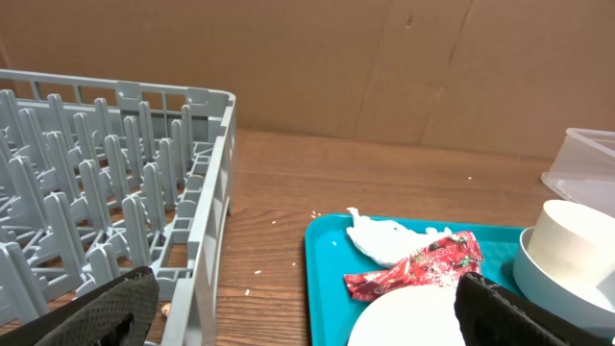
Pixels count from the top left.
How much approach distance remains between the fingertips and the red printed wrapper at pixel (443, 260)?
Answer: About 0.168 m.
Checking alignment with the cup: does the arm go left or right?
Answer: Right.
Please tell me the depth of the cup as seen from the camera.
Answer: About 0.286 m.
how far sideways is the red printed wrapper from the tool tip
Answer: Right: 0.134 m.
